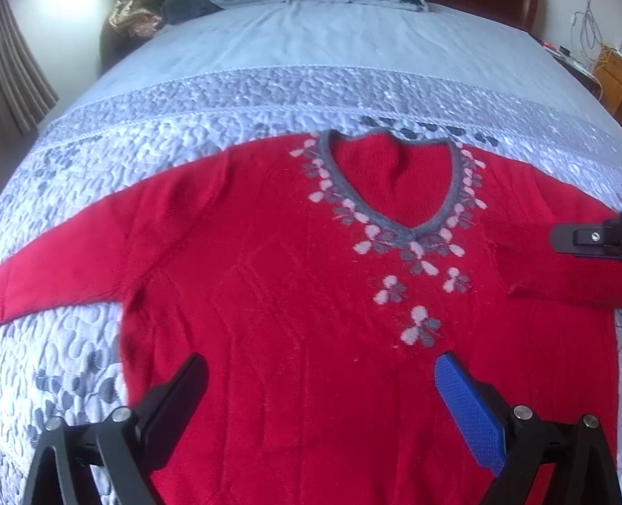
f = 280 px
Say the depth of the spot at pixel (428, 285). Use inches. It's roughly 8.0 inches from the lens.
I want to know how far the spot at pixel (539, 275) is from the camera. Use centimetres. 19.6 centimetres from the camera.
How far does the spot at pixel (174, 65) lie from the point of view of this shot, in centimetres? Roughly 50.0 centimetres from the viewpoint.
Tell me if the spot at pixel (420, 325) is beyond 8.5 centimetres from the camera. Yes
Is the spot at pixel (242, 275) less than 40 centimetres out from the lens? Yes
